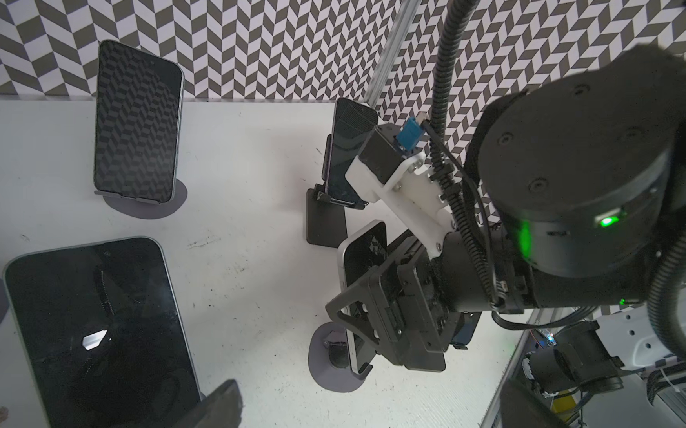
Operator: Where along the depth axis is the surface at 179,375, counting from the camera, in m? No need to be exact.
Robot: 0.20 meters
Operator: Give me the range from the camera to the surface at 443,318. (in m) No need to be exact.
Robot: 0.17 meters
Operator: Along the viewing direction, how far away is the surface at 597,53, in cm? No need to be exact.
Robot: 48 centimeters
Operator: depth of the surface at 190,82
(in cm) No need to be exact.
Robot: 54 centimeters
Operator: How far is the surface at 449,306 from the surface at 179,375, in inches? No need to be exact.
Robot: 8 inches
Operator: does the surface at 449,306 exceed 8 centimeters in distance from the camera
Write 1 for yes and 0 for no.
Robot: 1
